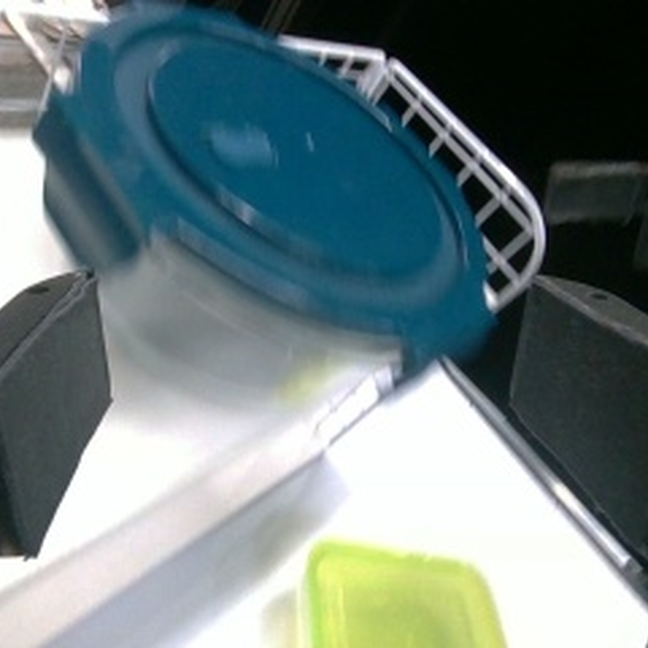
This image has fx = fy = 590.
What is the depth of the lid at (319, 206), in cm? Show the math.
Actual size ≈ 13.8 cm
Endpoints: (79, 74), (481, 295)
Apparent size = √((481 - 79)² + (295 - 74)²) = 459 px
Depth = focal length × actual size / apparent size = 590 × 13.8 / 459 = 17.7 cm
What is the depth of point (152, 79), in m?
0.175
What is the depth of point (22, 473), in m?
0.074
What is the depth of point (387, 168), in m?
0.214
